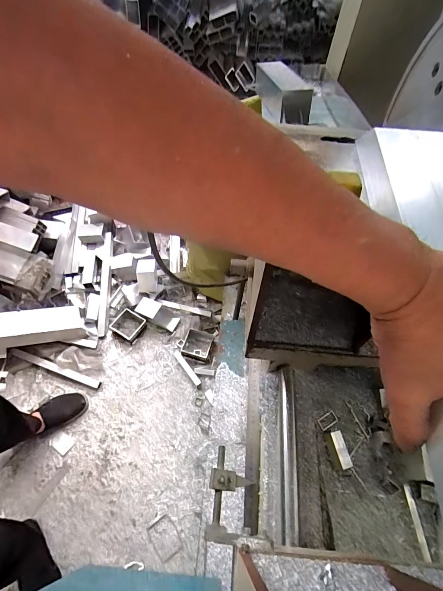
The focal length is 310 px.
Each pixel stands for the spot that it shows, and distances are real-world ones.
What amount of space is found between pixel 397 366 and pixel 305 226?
0.361 feet

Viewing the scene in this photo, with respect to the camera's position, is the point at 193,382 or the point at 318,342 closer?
the point at 318,342

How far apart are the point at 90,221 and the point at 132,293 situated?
396mm

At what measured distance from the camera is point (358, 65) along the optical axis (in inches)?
34.47

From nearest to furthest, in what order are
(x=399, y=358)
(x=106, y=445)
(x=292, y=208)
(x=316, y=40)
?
(x=292, y=208)
(x=399, y=358)
(x=106, y=445)
(x=316, y=40)

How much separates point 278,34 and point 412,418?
205.2cm

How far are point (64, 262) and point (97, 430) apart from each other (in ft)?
2.379

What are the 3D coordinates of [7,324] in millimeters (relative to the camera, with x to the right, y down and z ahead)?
(-754, 101, 1110)

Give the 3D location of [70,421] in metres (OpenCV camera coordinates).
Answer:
(-0.518, 0.431, 1.079)

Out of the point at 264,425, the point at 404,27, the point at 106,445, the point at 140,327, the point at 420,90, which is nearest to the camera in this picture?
the point at 420,90

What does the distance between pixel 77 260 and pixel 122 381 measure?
1.926 feet

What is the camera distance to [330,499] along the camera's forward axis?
0.549m

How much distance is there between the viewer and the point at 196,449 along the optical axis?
1065 mm

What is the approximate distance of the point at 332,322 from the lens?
50.9 cm

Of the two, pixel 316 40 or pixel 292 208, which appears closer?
pixel 292 208

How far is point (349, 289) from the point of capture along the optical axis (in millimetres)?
183

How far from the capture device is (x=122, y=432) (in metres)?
1.077

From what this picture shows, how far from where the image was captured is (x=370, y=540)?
1.777 feet

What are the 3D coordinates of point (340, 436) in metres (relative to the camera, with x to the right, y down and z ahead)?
(0.218, 0.258, 0.577)

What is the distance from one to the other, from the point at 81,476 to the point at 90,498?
0.074 metres

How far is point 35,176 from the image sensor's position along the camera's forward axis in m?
0.138

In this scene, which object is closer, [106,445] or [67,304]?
[106,445]

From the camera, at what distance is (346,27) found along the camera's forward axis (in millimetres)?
804
